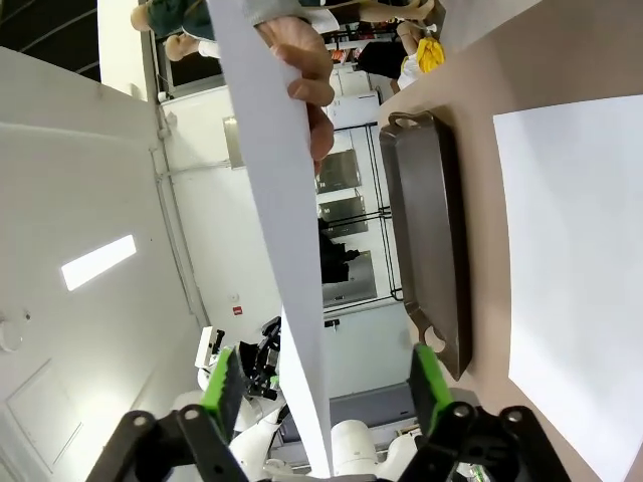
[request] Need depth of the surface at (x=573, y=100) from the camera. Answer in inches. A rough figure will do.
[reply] 8in
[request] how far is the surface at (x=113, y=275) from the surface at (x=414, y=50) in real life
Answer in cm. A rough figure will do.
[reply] 281cm
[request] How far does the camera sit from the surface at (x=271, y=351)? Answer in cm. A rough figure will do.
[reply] 61cm
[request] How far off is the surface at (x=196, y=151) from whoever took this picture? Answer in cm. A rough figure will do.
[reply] 398cm
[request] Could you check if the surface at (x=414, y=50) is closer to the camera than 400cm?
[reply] yes
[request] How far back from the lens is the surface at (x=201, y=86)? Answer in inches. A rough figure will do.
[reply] 149in
